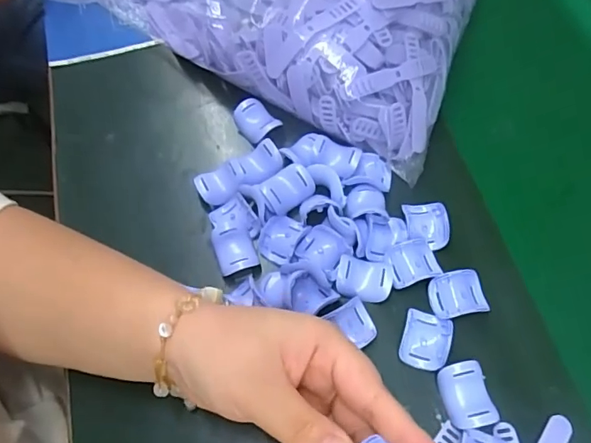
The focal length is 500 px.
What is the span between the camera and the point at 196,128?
0.441 m

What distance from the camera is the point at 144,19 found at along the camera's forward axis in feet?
1.626

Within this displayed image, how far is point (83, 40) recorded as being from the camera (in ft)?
1.608

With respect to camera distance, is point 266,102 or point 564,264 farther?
point 564,264

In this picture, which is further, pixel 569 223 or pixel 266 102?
pixel 569 223

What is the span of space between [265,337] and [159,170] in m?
0.222

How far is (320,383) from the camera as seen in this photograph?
248 mm

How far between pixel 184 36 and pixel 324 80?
181 millimetres

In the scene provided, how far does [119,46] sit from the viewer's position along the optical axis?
1.597 ft

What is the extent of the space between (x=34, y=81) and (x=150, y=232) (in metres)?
0.467

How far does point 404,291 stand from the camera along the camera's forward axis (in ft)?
1.186

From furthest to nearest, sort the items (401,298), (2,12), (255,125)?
(2,12), (255,125), (401,298)

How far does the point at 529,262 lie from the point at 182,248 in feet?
1.773

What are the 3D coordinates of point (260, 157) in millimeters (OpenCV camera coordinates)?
(-28, -53, 407)

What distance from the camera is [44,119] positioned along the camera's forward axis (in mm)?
886

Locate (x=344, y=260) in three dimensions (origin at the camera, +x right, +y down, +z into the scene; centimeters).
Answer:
(3.5, 2.8, 35.8)

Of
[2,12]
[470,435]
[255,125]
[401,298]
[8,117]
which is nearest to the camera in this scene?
[470,435]

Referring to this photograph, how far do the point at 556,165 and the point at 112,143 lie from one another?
589 mm

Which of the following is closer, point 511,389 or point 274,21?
point 511,389

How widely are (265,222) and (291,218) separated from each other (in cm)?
2.2

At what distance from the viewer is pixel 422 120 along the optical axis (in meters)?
0.403

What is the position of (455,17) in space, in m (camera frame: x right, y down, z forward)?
(0.143, -0.182, 0.449)

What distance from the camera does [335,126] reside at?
1.344ft
